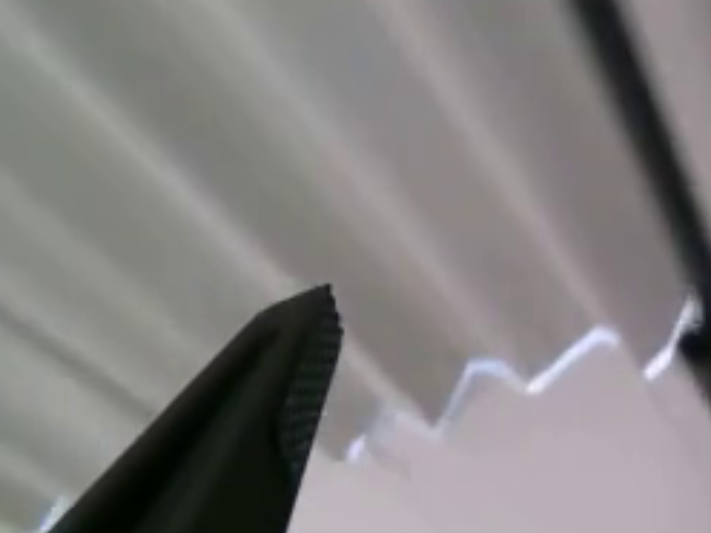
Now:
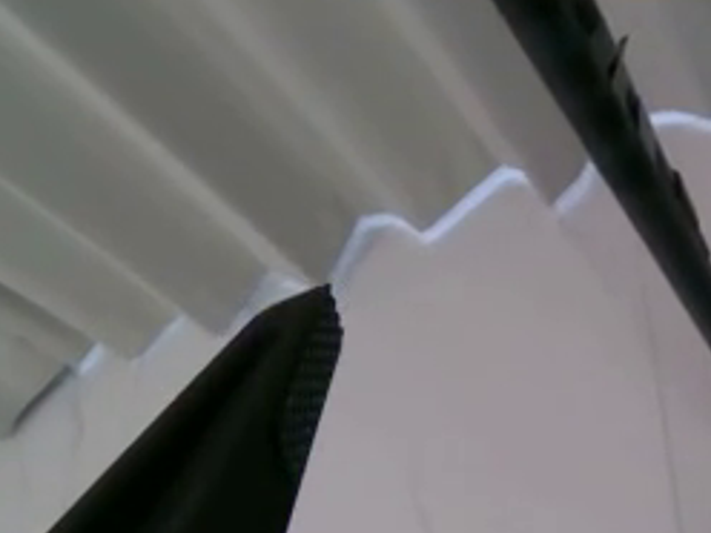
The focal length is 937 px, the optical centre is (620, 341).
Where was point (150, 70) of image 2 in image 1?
[316, 255]
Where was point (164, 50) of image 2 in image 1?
[330, 240]
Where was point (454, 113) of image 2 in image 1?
[563, 292]
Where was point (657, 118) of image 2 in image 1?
out of view
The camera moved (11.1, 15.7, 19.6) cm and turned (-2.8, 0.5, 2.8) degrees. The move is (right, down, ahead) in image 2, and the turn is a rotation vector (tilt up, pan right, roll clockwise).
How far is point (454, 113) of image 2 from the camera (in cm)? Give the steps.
Match in image 1: (563, 292)
Lens distortion: small
Without the rotation = (563, 292) rotated by (2.8, -0.5, -2.8) degrees = (551, 249)
Disparity in y = 249 - 113 = 136 px
Pixels from centre = 249 - 341 = -92 px
Depth = (focal length · move down - pixels from centre · move ahead) / disparity = (937 · 15.7 - (-92) · 19.6) / 136 = (14710.9 - (-1803.2)) / 136 = 16514.1 / 136 = 121.4 cm
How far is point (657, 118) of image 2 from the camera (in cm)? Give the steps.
Match in image 1: out of view, so can't triangulate
Depth ≈ 122.6 cm
